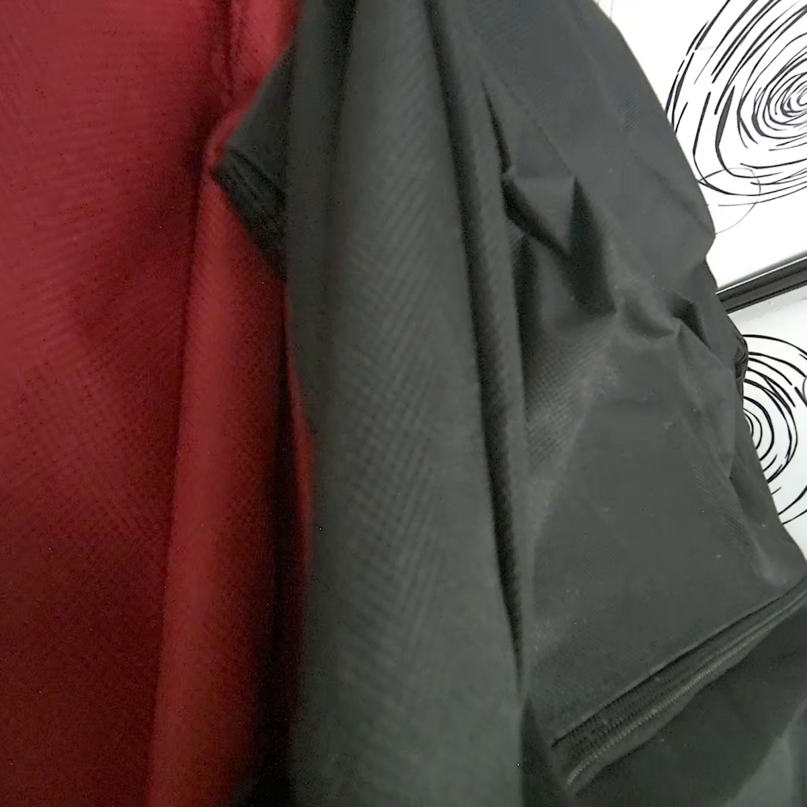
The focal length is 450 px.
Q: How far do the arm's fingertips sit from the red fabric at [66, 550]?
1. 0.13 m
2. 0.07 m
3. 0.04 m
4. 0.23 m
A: 2. 0.07 m
